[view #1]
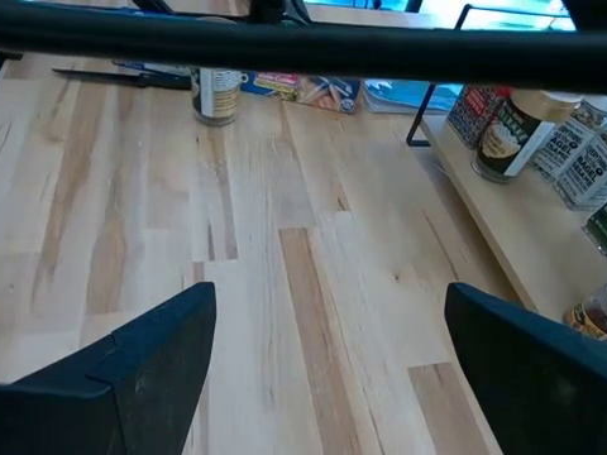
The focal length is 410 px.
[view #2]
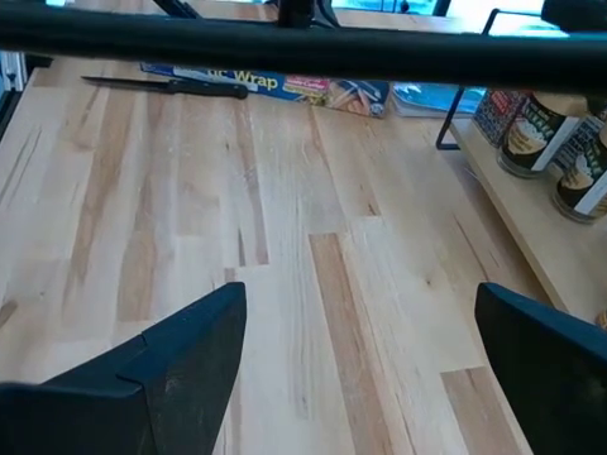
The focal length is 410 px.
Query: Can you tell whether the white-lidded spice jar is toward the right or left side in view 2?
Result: Right.
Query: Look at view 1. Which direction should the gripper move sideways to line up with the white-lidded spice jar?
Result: Right.
